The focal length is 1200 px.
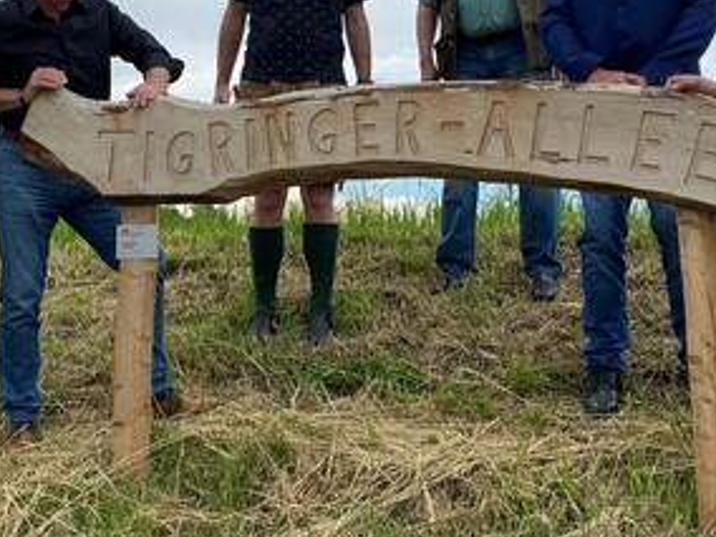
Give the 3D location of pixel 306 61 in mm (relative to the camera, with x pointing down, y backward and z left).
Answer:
(-970, -5611, 241)

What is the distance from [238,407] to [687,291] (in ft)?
6.78

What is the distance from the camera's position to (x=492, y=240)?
282 inches

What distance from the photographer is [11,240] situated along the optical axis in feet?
16.2

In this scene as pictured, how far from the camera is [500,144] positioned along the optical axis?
156 inches

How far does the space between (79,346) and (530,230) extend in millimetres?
2426

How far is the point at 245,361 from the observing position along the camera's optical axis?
569 centimetres

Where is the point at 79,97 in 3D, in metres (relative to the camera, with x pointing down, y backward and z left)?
(-0.67, -4.70, 1.08)

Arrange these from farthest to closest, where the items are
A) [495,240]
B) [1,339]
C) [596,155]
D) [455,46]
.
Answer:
[495,240], [455,46], [1,339], [596,155]

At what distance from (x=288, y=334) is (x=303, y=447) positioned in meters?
1.53

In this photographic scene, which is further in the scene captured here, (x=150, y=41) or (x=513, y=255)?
(x=513, y=255)

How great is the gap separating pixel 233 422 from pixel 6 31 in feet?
6.08

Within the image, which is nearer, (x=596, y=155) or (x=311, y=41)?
(x=596, y=155)

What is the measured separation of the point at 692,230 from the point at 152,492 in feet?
6.89

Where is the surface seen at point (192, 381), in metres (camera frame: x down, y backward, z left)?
(0.52, -5.63, 0.76)

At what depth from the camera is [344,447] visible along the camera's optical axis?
178 inches

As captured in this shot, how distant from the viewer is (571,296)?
6212 millimetres

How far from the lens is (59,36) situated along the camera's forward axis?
4990mm

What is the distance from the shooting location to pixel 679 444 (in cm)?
431

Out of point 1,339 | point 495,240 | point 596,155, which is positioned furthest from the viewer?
point 495,240

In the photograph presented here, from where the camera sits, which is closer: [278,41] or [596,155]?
[596,155]

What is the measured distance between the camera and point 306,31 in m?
5.60

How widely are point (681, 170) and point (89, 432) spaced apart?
2682 mm
